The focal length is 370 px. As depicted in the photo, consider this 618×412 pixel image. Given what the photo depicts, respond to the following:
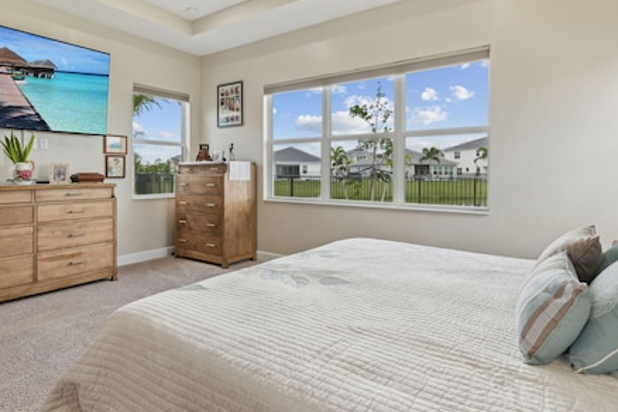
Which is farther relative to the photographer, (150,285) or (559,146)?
(150,285)

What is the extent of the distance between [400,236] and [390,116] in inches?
47.4

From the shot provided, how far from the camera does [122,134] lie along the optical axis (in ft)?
13.9

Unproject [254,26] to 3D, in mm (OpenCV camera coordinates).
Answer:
(-594, -1984, 3937)

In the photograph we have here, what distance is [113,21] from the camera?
3.86 m

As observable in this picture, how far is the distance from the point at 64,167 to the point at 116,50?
4.81 ft

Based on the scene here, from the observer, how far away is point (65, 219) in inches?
134

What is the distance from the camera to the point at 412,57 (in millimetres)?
3359

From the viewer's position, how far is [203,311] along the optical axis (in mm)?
1243

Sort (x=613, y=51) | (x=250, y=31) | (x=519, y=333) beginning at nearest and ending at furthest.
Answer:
(x=519, y=333) → (x=613, y=51) → (x=250, y=31)

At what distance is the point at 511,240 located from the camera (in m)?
3.01

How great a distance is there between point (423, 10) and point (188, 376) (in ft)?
11.3

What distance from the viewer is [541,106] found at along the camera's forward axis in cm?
282

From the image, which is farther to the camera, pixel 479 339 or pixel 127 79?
pixel 127 79

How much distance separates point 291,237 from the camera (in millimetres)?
4367

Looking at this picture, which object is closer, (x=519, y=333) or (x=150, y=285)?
(x=519, y=333)

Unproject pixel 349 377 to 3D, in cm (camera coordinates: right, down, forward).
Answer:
(9, 38, 87)

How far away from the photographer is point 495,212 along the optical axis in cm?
307

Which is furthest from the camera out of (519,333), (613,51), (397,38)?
(397,38)

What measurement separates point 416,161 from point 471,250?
3.14ft

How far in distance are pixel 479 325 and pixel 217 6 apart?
4.00m

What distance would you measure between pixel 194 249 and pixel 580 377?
417 cm

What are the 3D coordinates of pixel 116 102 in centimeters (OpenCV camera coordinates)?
(-219, -120, 416)
